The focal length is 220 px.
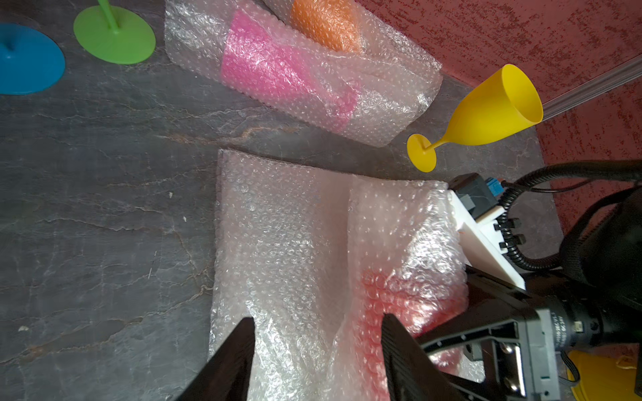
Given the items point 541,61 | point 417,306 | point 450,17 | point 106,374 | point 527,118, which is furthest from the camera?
point 541,61

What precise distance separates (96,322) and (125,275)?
4.0 centimetres

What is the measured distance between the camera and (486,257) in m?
0.179

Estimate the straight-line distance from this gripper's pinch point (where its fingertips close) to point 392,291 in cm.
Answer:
10.7

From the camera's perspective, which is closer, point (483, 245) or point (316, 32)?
point (483, 245)

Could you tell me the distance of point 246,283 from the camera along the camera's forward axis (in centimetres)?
25.5

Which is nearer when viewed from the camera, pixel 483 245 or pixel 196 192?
pixel 483 245

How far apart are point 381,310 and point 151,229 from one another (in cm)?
23.7

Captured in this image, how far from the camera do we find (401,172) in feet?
1.316

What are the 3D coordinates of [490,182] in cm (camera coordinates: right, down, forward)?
(15.0, -1.3, 19.7)

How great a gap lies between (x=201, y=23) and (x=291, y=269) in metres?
0.263

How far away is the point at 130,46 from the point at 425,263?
387mm

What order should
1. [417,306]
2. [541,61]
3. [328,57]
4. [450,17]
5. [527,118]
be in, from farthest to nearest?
[541,61] > [450,17] > [527,118] > [328,57] > [417,306]

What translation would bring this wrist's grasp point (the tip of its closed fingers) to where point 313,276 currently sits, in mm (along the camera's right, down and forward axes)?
(-6, 38, 181)

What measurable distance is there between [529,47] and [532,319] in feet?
2.075

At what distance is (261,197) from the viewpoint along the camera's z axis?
0.276 m

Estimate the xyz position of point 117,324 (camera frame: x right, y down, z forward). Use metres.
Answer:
(-0.184, 0.108, 0.206)

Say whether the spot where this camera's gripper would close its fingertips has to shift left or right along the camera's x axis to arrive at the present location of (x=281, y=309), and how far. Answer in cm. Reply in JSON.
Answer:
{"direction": "left", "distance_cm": 4.1}

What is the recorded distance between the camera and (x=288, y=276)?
268 mm

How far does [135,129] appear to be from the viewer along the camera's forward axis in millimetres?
250

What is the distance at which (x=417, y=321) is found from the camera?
169 millimetres

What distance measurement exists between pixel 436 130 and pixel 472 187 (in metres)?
0.339

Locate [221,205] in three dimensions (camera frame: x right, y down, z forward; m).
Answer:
(-0.113, 0.007, 0.265)

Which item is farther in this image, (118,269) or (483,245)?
(118,269)

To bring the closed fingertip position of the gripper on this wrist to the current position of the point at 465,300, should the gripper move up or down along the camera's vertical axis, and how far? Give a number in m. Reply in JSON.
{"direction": "down", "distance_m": 0.023}

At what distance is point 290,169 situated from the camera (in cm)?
29.4

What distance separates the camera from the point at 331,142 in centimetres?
35.5
